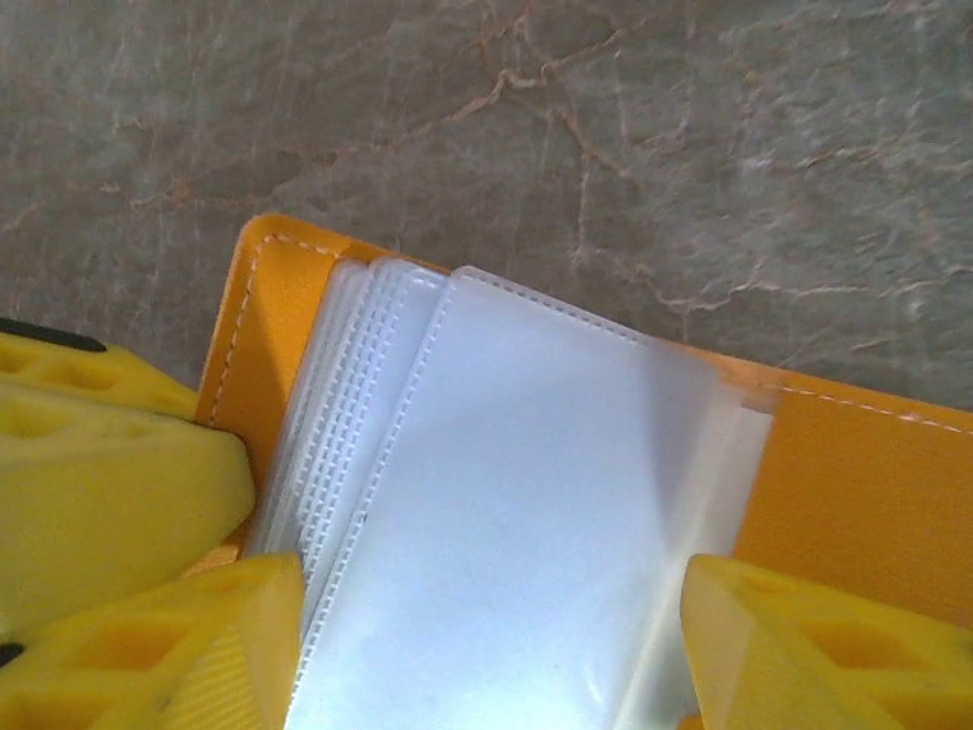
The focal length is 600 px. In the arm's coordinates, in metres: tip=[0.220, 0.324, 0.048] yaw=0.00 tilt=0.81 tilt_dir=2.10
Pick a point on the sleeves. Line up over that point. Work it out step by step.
Sleeves: at (517, 502)
Going straight down, the gripper lands at: (502, 581)
Gap right in the picture ≈ 0.003 m
Gap up in the picture ≈ 0.013 m
Picture right, in the arm's axes = (cos(yaw), sin(yaw)) = (cos(0.00), sin(0.00)) = (1.000, 0.000)
Picture up, in the arm's axes = (-sin(yaw), cos(yaw)) = (0.000, 1.000)
Move = gap right × picture right + gap up × picture up = 0.003 × (1.000, 0.000) + 0.013 × (0.000, 1.000) = (0.003, 0.013) m
Target = tip + move = (0.220, 0.324) + (0.003, 0.013) = (0.223, 0.337) m
Length of the move = √(0.003² + 0.013²) = 0.013 m
Lined up to begin with (within 0.02 m)? 0.013 < 0.02, so yes
